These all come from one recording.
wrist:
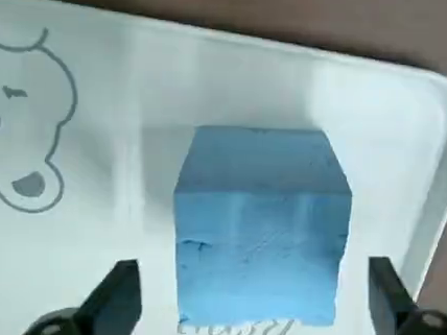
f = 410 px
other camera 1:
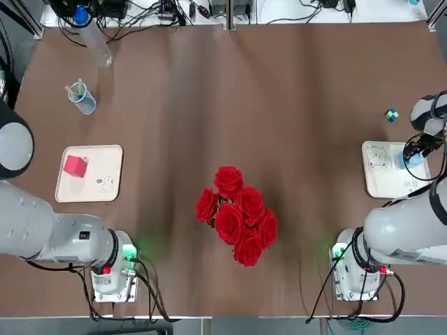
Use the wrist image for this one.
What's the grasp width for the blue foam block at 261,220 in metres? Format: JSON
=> {"value_m": 0.068}
